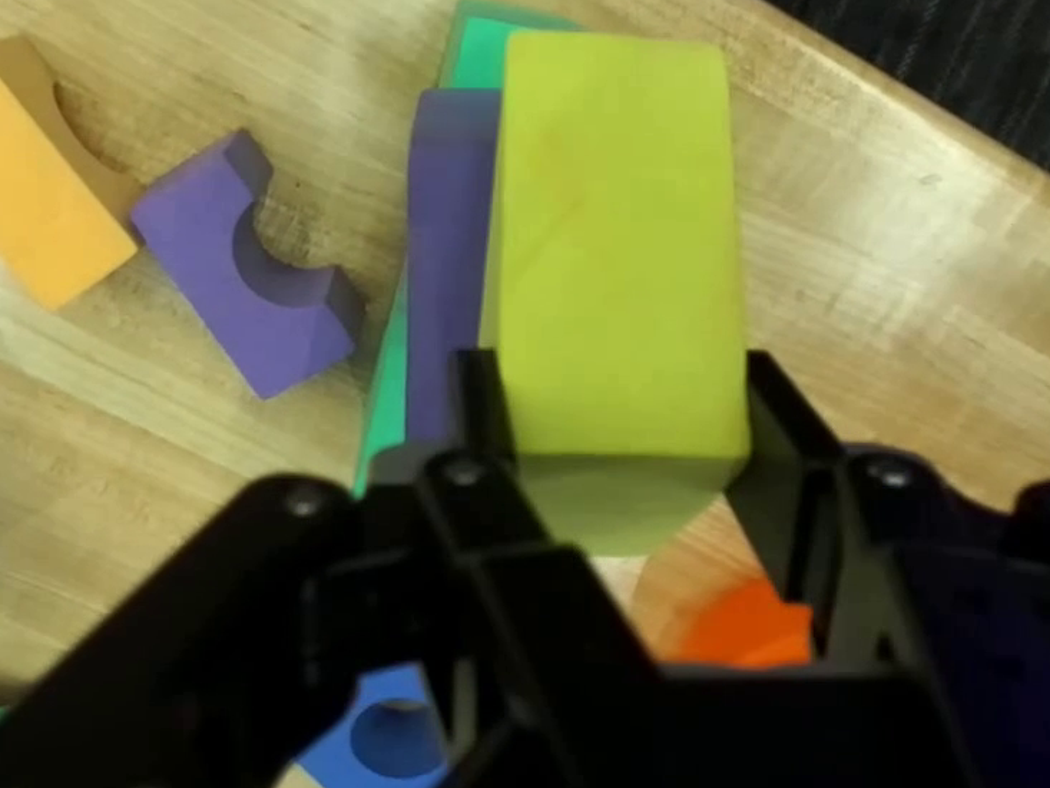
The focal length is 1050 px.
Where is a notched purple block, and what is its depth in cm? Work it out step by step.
Pixel: (281, 310)
Opposite edges: (181, 165), (321, 370)
Apparent size = sqrt((321 - 181)^2 + (370 - 165)^2) = 248 px
Physical size ≈ 7.7 cm
Depth = focal length * physical size / apparent size = 1050 * 7.7 / 248 = 32.6 cm
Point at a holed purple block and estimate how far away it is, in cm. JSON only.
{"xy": [459, 113], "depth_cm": 23.0}
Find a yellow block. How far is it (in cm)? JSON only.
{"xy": [45, 202], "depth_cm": 32.0}
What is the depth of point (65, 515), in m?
0.405
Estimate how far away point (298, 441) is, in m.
0.391
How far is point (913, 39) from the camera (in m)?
1.311
